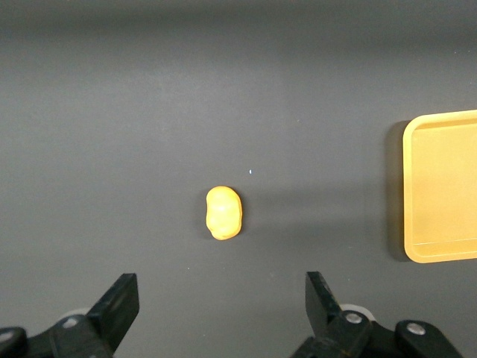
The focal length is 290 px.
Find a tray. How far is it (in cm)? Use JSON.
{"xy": [440, 142], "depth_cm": 50.4}
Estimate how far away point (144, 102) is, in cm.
50.2
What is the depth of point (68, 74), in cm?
49.6
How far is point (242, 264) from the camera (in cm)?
54.5
